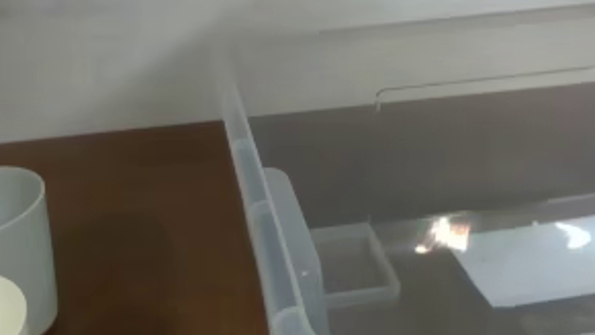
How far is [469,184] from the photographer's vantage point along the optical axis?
44.5 cm

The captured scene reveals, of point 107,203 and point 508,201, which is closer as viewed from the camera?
point 508,201

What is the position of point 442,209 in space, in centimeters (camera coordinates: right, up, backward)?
(9.6, -2.8, -45.0)

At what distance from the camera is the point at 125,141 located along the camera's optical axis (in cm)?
59.1

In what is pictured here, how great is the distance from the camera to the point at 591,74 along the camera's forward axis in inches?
16.75

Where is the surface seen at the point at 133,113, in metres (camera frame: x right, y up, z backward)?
(-0.152, 0.050, -0.607)

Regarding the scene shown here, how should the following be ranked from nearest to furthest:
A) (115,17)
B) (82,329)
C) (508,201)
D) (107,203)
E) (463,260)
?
(82,329) → (463,260) → (508,201) → (107,203) → (115,17)

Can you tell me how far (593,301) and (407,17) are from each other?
0.322 metres

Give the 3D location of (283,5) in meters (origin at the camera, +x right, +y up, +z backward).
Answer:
(-0.014, 0.141, -0.584)

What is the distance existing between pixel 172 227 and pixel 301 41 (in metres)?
0.167

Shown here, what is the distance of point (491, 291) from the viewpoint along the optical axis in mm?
382

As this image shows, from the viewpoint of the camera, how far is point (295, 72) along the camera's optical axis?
0.385 m

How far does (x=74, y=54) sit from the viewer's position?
0.572 meters

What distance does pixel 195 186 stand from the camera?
51.3cm

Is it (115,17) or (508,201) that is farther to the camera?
(115,17)

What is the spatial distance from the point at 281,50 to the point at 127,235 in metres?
0.176

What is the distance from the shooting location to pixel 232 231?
1.499 ft

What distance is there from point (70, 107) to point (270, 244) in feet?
1.483

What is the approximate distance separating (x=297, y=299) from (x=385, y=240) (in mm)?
270

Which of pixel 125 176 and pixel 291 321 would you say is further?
pixel 125 176

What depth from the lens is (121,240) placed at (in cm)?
45.1

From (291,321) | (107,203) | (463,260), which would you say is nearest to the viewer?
(291,321)

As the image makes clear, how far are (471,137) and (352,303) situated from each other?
0.135m
